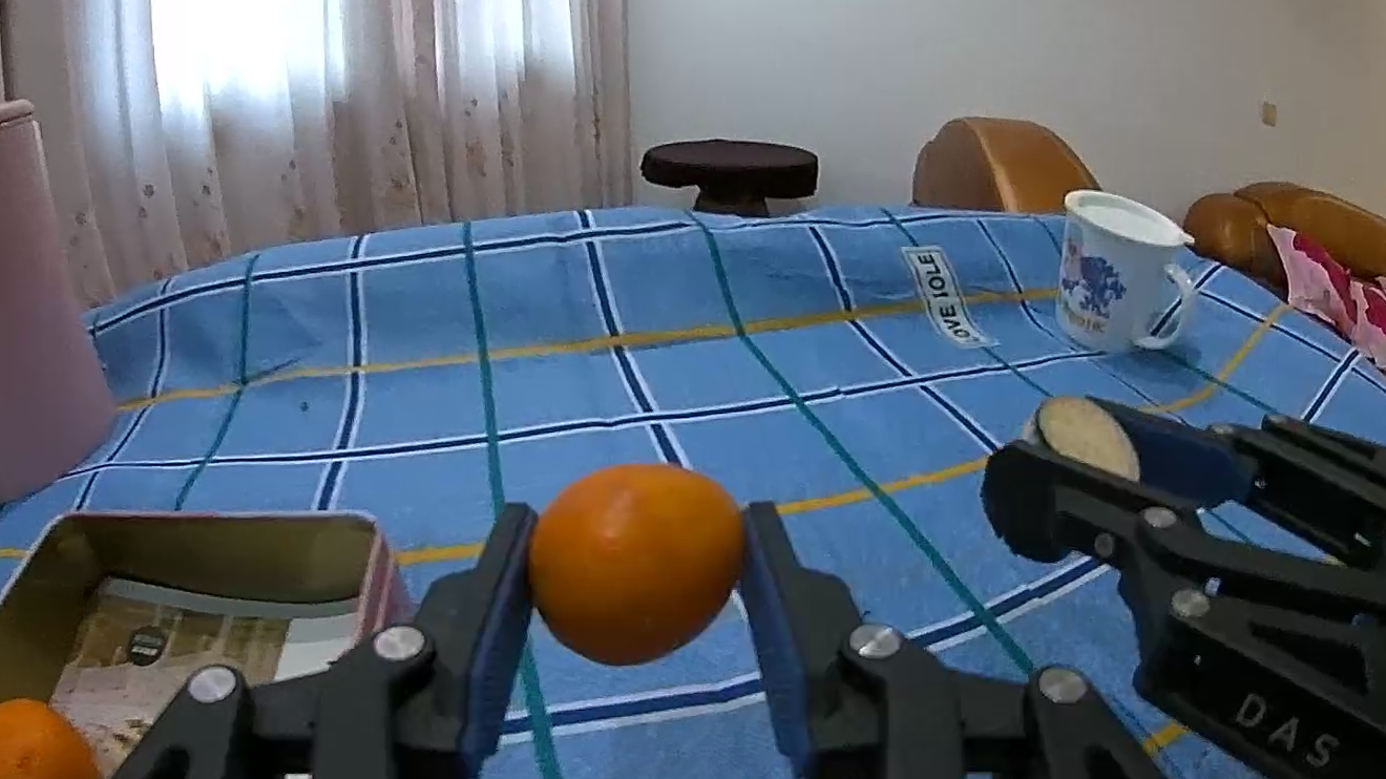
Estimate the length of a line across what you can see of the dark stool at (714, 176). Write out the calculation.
Actual size ≈ 59.1 cm
Endpoints: (639, 173), (817, 181)
Size in pixels = sqrt((817 - 639)^2 + (181 - 173)^2) = 178 px
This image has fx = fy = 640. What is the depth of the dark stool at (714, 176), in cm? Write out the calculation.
Depth = focal length * actual size / size in pixels = 640 * 59.1 / 178 = 212.5 cm
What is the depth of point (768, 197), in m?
2.20
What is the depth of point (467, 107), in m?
1.56
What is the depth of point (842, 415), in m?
0.31
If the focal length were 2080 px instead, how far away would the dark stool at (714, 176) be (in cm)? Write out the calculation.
Depth = focal length * actual size / size in pixels = 2080 * 59.1 / 178 = 690.6 cm
